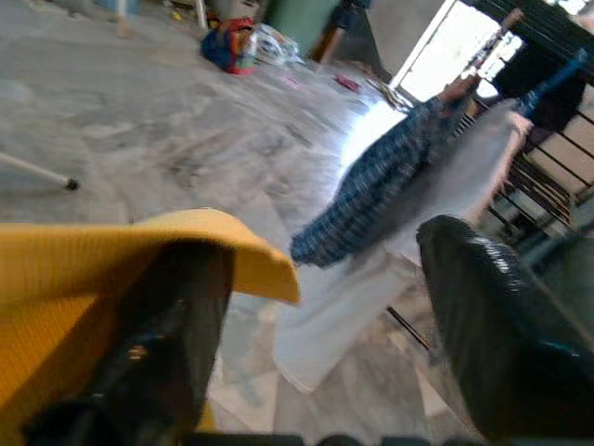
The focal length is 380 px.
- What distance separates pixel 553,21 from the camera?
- Maybe 1029 mm.
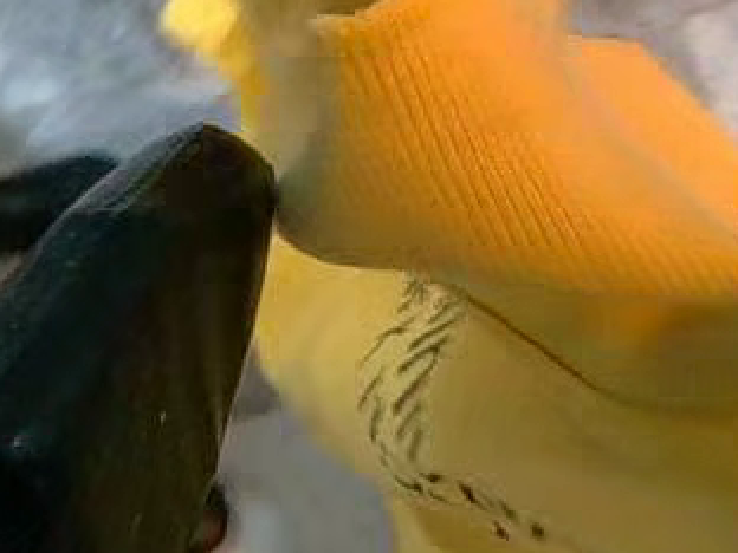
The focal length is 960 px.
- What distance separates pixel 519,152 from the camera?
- Maybe 79 mm.
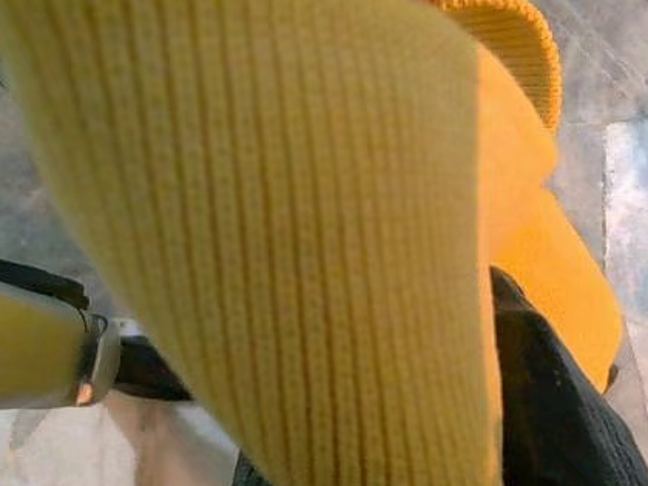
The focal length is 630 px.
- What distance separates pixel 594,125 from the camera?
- Maybe 828 mm.
